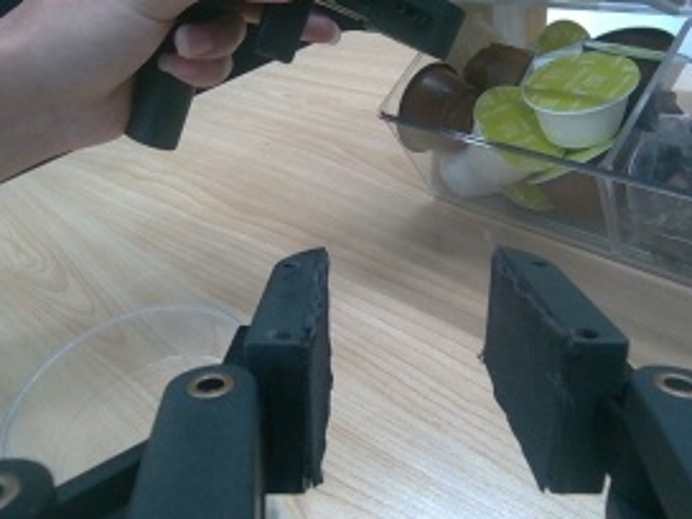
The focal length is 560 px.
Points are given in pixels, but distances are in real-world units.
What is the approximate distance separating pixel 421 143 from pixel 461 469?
17.8 cm

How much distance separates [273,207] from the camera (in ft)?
1.321

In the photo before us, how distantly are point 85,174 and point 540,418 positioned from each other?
1.679ft

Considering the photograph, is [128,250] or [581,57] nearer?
[581,57]

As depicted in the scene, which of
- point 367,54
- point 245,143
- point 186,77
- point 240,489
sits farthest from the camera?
point 367,54

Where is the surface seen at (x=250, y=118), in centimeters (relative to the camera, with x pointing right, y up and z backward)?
(-9.3, 13.9, -54.7)

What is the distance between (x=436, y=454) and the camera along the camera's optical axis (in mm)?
225

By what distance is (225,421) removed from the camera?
0.209 feet

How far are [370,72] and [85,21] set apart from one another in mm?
431

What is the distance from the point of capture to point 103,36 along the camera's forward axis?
0.206 m

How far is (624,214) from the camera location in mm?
258

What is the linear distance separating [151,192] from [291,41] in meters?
0.257

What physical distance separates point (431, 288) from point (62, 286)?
0.787 ft

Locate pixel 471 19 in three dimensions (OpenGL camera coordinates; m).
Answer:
(0.075, 0.144, -0.327)

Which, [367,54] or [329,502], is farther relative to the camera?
[367,54]

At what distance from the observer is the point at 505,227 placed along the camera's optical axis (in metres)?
0.340

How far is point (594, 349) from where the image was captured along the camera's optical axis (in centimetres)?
7.2

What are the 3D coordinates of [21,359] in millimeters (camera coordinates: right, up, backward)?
(-182, -56, -314)

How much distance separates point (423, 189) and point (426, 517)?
23.6 cm

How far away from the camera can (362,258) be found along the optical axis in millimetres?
338

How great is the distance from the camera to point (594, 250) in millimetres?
304

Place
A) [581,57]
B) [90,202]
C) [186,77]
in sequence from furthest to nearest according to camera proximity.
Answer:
1. [90,202]
2. [581,57]
3. [186,77]

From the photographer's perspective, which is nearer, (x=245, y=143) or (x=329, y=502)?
(x=329, y=502)
